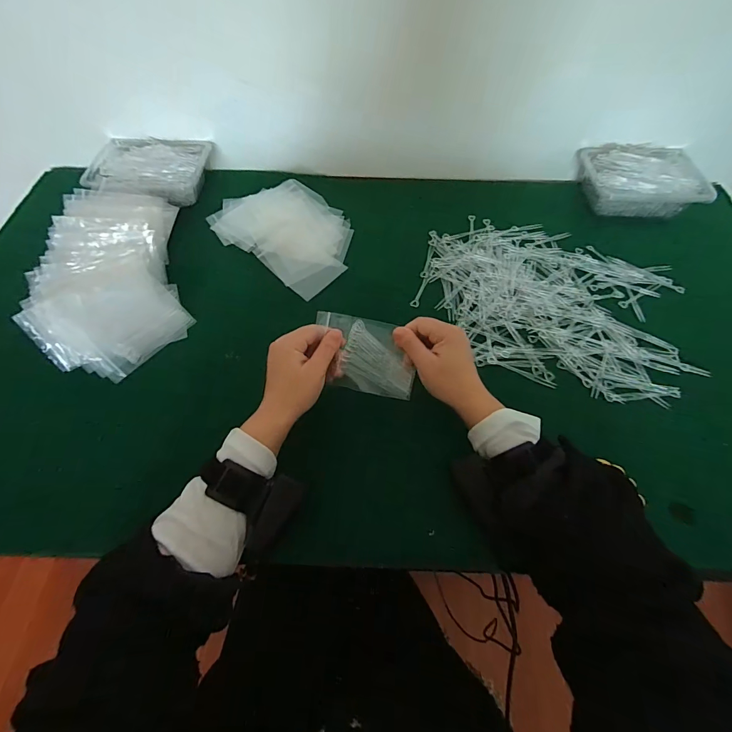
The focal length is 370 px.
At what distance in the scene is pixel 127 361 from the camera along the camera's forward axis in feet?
1.540

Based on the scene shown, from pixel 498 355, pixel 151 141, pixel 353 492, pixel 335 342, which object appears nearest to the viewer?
pixel 335 342

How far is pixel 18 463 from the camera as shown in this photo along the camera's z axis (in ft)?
1.883

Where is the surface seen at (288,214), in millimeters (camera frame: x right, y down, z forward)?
(-121, -239, 583)

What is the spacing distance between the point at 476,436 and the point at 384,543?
0.733 ft

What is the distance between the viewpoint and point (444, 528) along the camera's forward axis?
47.7cm

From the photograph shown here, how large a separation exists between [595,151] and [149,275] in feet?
2.294

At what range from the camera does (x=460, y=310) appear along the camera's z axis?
51.2cm

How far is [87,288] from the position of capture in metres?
0.450

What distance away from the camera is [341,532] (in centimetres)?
50.9

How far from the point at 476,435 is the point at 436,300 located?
0.727ft

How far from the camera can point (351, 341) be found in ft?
1.351

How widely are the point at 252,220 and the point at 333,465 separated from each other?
38.9cm

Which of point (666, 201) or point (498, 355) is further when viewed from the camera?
point (666, 201)

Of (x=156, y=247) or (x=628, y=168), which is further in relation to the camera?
(x=628, y=168)

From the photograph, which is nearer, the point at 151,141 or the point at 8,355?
the point at 8,355

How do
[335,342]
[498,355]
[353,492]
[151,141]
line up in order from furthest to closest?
[151,141]
[353,492]
[498,355]
[335,342]

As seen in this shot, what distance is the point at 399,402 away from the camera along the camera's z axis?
0.521 meters

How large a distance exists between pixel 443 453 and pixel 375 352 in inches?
6.98

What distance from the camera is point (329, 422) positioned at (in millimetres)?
533

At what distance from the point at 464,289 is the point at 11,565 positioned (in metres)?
1.363

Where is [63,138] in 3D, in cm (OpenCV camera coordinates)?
(-73.1, -55.1, 88.9)

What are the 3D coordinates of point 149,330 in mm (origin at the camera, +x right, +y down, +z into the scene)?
(-275, -45, 476)
